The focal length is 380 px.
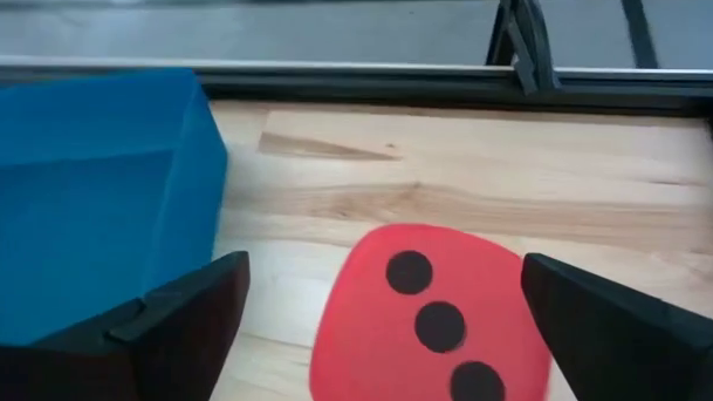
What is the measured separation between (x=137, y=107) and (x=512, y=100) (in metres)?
0.257

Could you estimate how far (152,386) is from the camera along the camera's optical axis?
0.210ft

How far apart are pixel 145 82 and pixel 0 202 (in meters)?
0.172

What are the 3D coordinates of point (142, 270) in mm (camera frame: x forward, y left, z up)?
(244, 140, -45)

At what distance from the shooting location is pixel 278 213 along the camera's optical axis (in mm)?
254

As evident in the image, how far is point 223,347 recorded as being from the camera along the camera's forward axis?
0.294ft

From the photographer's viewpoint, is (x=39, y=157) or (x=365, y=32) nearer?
(x=39, y=157)

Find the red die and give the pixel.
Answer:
(431, 333)

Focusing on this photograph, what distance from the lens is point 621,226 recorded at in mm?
218

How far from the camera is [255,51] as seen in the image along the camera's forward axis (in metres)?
1.682

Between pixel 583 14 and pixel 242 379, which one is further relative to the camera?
pixel 583 14

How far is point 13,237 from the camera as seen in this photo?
271 mm

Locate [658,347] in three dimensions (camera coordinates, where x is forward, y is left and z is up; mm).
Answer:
(65, -52, -25)

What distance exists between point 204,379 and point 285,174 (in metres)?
0.197

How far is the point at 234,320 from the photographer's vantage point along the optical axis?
9.5 cm

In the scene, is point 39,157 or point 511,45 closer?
point 511,45

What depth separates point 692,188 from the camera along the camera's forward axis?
0.223 metres

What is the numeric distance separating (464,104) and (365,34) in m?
1.503
